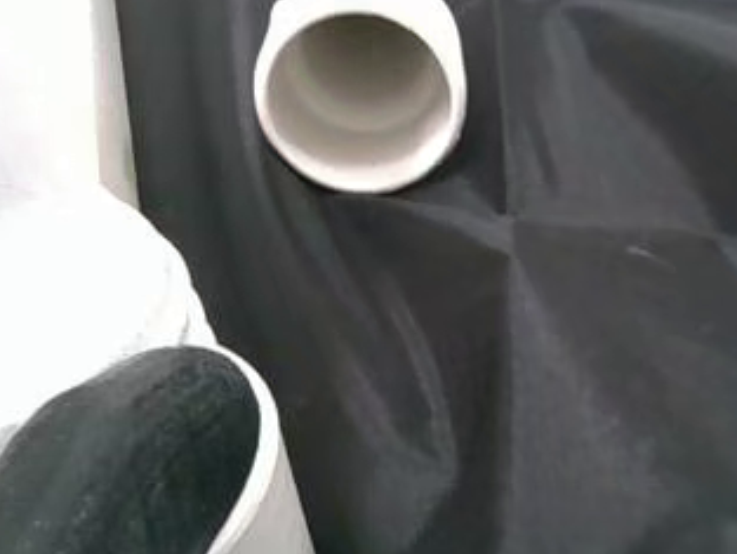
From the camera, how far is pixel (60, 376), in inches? About 3.8 in.
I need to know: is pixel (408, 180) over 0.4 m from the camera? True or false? false
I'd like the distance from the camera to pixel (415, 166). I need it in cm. I'd estimate 25.4 cm.
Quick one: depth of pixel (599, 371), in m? That's 0.174 m.
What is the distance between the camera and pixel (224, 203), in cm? I'd estimate 26.7 cm.
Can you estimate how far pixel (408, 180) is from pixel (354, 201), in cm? Estimated: 1.6 cm.
